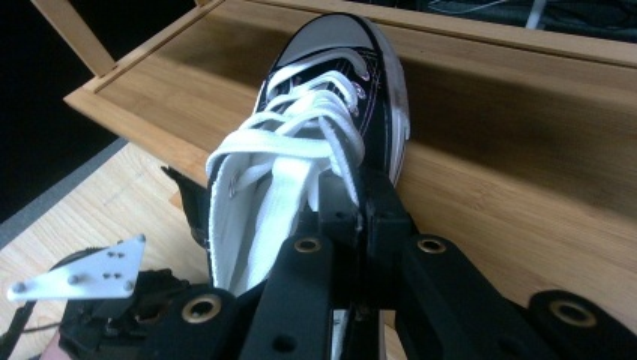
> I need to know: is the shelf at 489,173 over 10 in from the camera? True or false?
false
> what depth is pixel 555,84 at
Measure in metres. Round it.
That's 0.21 m.
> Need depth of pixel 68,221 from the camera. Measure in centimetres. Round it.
It's 47 cm away.
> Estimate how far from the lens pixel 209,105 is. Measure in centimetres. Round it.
Maybe 26 cm.
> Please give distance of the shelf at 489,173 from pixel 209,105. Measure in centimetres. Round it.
Somewhere around 21 cm.
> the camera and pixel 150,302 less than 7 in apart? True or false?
false
